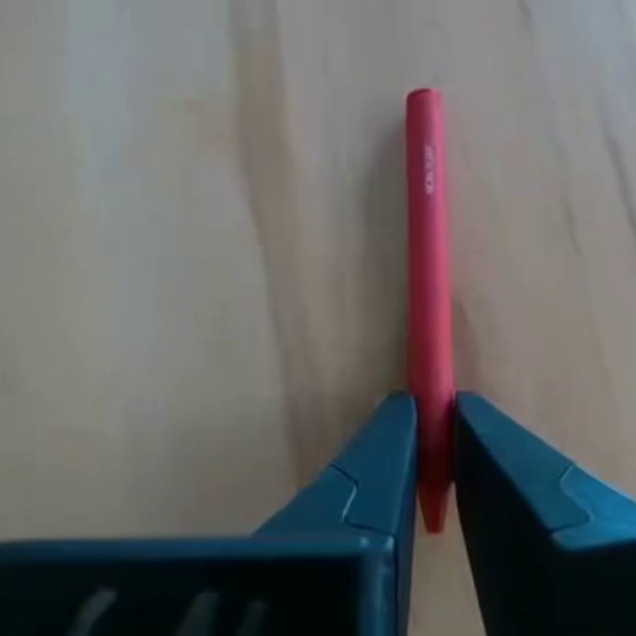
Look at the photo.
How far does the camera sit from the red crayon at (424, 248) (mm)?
approximately 103 mm
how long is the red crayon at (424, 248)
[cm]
approximately 8.1 cm
